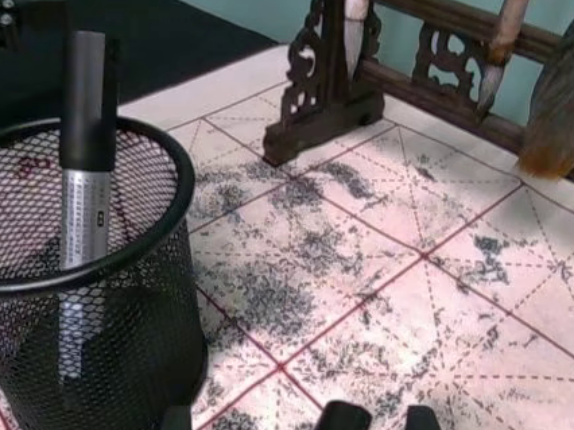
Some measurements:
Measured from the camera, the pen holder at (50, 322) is 145 mm away.
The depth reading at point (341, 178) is 331 mm.
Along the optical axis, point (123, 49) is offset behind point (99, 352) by 323 mm.
